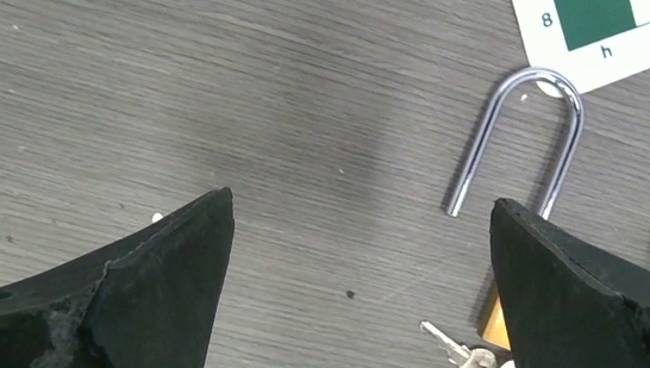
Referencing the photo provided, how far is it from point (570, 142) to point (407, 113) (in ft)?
0.255

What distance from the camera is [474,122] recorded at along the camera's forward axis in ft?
0.759

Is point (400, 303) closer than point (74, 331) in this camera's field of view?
No

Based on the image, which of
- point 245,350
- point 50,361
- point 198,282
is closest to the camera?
point 50,361

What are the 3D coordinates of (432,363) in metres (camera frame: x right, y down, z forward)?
(0.052, 0.085, 0.247)

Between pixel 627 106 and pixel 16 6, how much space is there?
0.897ft

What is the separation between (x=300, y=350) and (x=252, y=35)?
143 mm

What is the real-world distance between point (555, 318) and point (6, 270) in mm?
221

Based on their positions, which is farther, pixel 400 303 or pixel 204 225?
pixel 400 303

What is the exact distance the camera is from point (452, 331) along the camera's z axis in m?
0.245

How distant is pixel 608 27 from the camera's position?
227mm

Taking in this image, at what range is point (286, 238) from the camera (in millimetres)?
234

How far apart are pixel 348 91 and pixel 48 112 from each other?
12.5cm

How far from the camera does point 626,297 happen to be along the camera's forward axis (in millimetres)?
74

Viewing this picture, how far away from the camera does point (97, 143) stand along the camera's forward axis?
8.77 inches

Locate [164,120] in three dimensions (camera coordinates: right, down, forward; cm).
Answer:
(-6.7, -2.7, 22.3)

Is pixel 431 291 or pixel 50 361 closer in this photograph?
pixel 50 361

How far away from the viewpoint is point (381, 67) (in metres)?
0.225

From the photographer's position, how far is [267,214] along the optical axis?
0.759ft

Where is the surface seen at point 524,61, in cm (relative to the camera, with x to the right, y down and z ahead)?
(9.2, -5.7, 22.8)

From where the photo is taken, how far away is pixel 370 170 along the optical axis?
23.1 centimetres

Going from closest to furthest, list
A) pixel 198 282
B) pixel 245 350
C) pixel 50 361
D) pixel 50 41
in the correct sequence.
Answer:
pixel 50 361
pixel 198 282
pixel 50 41
pixel 245 350

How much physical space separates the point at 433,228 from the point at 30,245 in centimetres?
17.4
